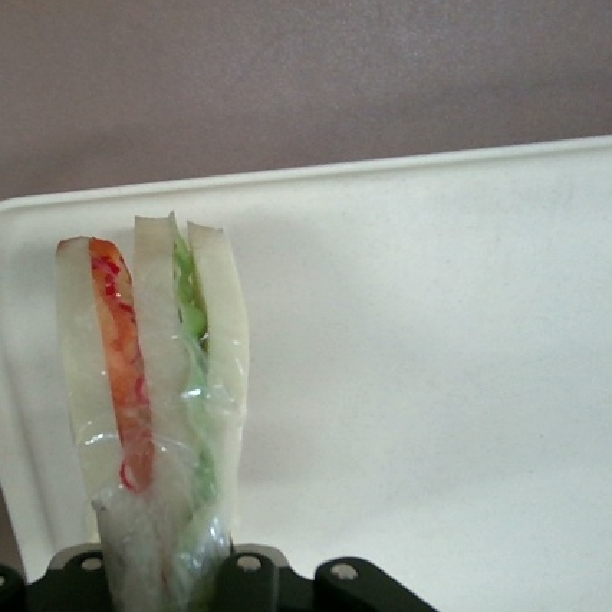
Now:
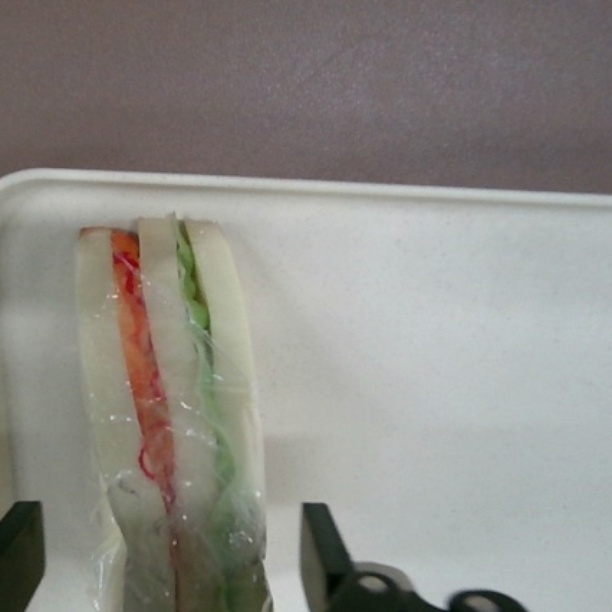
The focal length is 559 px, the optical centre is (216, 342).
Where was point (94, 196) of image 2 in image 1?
[65, 213]
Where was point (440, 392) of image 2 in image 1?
[406, 346]
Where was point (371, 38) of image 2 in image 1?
[288, 34]
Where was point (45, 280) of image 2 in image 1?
[34, 294]
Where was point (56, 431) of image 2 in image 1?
[66, 427]
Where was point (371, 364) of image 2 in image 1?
[337, 328]
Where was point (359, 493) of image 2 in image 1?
[347, 448]
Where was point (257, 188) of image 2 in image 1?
[208, 185]
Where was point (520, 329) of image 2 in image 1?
[471, 278]
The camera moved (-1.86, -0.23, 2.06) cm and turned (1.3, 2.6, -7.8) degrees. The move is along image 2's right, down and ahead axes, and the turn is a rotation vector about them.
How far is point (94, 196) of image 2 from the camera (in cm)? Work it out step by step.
Same point in image 1: (65, 213)
Lens distortion: small
Corrected for the turn = (65, 213) rotated by (-1.3, -2.6, 7.8) degrees = (57, 204)
Disparity in x = 57 − 94 = -37 px
Pixels from centre = 57 − 216 = -159 px
Depth = (focal length × move right − pixels from centre × move ahead) / disparity = (559 × (-1.86) − (-159) × 2.06) / (-37) = (-1039.74 − (-327.54)) / (-37) = -712.2 / (-37) = 19.2 cm
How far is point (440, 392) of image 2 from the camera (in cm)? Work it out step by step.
Same point in image 1: (406, 346)
Lens distortion: small
Corrected for the turn = (406, 346) rotated by (-1.3, -2.6, 7.8) degrees = (375, 382)
Disparity in x = 375 − 440 = -65 px
Pixels from centre = 375 − 216 = 159 px
Depth = (focal length × move right − pixels from centre × move ahead) / disparity = (559 × (-1.86) − 159 × 2.06) / (-65) = (-1039.74 − 327.54) / (-65) = -1367.28 / (-65) = 21.0 cm
